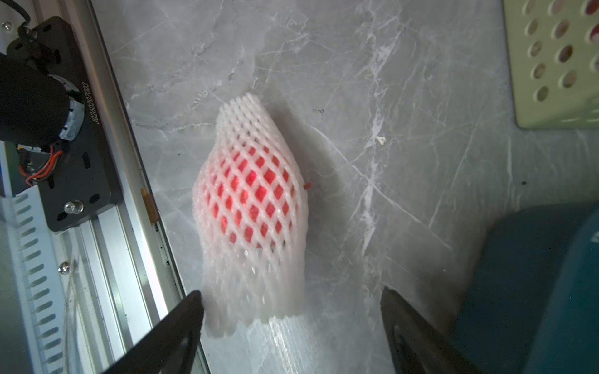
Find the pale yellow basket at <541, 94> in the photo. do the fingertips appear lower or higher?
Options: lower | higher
lower
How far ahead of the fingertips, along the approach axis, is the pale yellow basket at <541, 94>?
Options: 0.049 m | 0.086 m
0.086 m
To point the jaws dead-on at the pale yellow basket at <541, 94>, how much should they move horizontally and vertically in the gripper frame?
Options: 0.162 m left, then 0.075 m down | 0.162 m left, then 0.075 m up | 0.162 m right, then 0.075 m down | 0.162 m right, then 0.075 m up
0.162 m right, then 0.075 m up
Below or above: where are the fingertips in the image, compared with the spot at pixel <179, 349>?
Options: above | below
above
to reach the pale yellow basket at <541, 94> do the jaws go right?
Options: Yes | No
Yes
